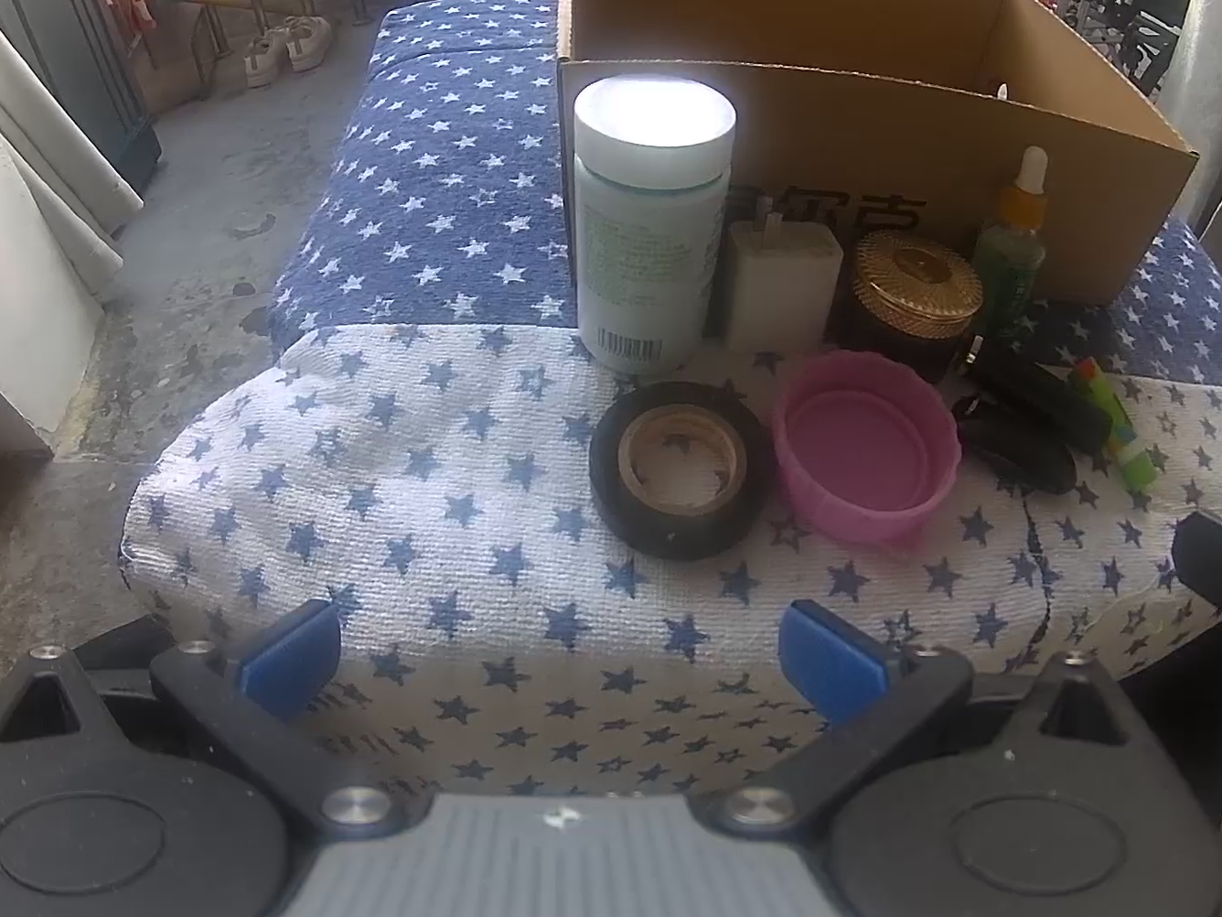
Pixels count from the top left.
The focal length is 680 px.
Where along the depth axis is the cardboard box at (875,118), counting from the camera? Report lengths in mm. 236
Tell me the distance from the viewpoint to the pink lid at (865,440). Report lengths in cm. 26.9
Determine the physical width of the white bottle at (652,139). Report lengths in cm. 5.4
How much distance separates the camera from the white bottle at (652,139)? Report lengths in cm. 20.1
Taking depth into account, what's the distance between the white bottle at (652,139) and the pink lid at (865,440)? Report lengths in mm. 153
